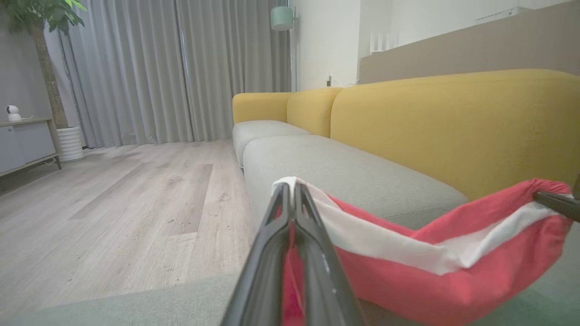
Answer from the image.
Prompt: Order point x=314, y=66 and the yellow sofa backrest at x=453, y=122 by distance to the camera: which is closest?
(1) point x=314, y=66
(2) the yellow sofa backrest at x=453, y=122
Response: 2

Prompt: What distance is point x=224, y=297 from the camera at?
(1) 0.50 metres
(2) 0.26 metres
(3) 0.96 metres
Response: 2

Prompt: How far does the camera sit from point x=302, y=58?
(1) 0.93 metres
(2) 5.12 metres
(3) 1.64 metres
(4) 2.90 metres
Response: 4

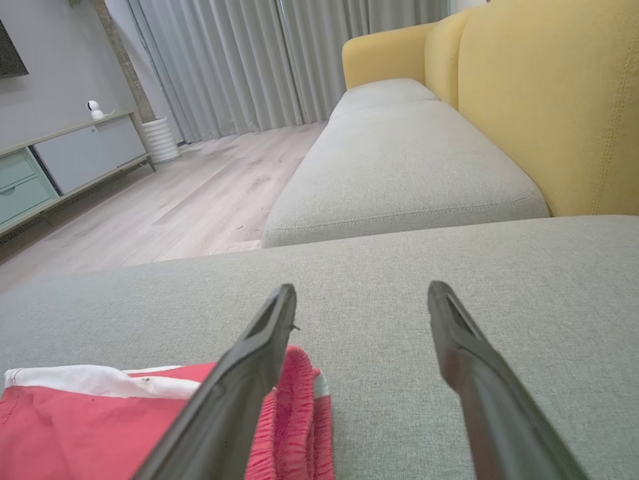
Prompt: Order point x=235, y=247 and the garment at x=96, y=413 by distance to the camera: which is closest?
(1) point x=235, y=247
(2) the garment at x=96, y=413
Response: 2

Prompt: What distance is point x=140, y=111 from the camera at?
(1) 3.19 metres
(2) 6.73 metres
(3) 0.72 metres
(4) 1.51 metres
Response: 1

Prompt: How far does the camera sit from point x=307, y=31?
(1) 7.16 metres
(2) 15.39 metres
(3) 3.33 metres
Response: 3

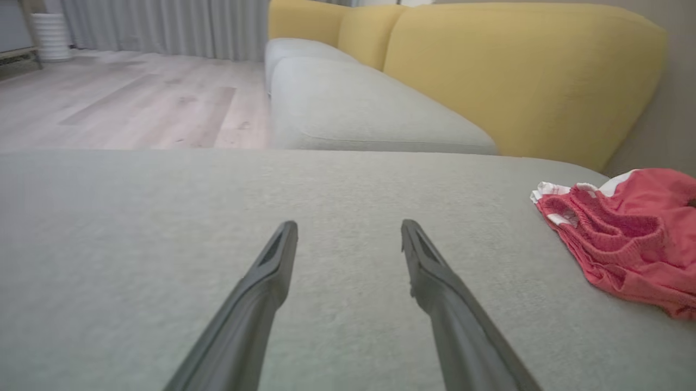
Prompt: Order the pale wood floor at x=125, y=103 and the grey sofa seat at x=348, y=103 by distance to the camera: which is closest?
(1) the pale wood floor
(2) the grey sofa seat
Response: 2

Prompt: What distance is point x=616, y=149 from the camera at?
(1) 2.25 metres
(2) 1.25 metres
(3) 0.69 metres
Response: 3

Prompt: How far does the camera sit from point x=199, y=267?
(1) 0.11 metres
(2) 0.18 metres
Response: 2

